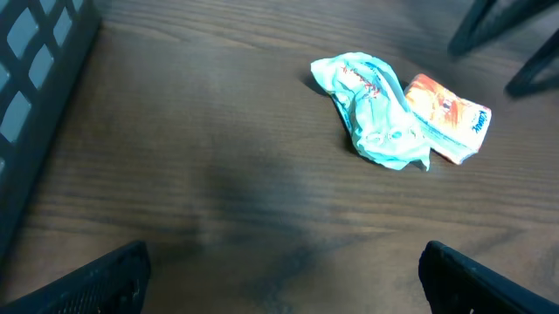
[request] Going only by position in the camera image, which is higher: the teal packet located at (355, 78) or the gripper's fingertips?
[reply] The teal packet located at (355, 78).
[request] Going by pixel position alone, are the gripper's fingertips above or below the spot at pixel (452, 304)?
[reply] Above.
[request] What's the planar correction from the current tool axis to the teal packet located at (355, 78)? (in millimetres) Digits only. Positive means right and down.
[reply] 60, -30
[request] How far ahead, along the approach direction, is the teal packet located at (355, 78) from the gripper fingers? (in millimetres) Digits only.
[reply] 159
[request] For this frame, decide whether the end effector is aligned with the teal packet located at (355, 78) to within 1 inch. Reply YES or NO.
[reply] NO.
